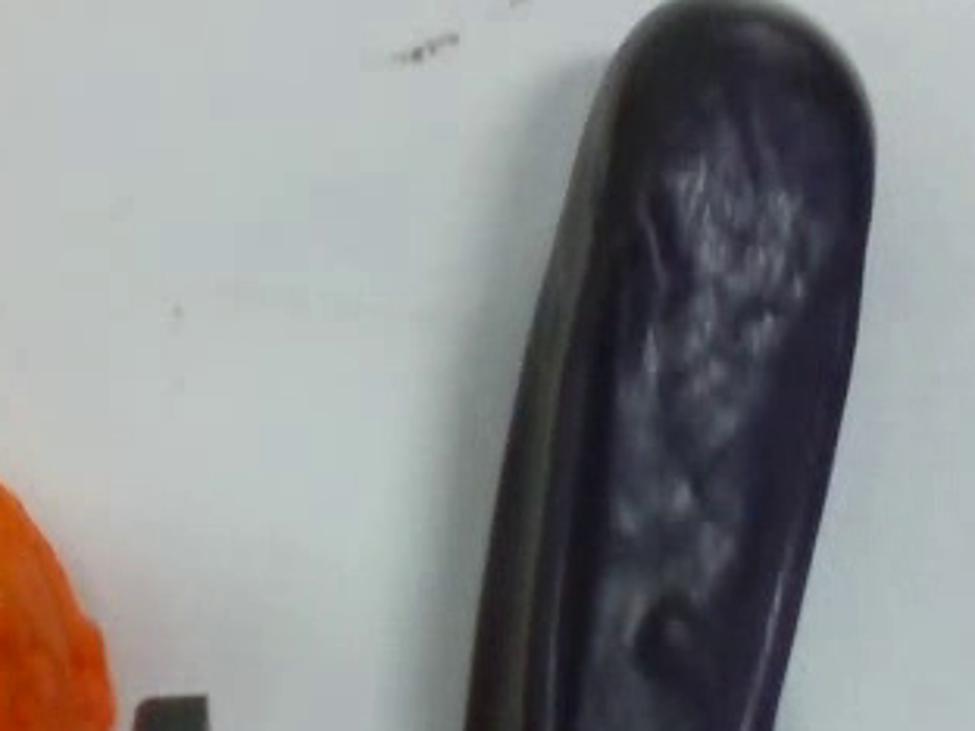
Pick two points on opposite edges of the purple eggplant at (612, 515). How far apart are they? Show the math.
True size ≈ 4.1 cm
Endpoints: (497, 494), (810, 552)
Size in pixels = √((810 − 497)² + (552 − 494)²) = 318 px
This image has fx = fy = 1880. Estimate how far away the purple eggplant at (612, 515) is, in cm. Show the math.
Depth = focal length × true size ÷ size in pixels = 1880 × 4.1 ÷ 318 = 24.2 cm
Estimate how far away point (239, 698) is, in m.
0.252
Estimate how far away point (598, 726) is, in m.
0.224
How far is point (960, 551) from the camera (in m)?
0.258
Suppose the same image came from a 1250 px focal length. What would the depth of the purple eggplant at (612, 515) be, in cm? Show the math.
Depth = focal length × true size ÷ size in pixels = 1250 × 4.1 ÷ 318 = 16.1 cm
